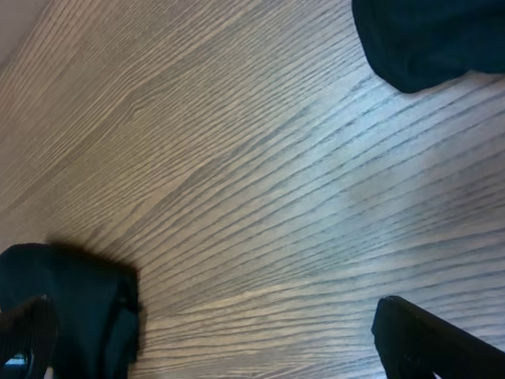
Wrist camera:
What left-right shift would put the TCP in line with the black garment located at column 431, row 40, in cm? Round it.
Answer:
12 cm to the right.
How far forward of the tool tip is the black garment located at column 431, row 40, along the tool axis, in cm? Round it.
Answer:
About 14 cm.
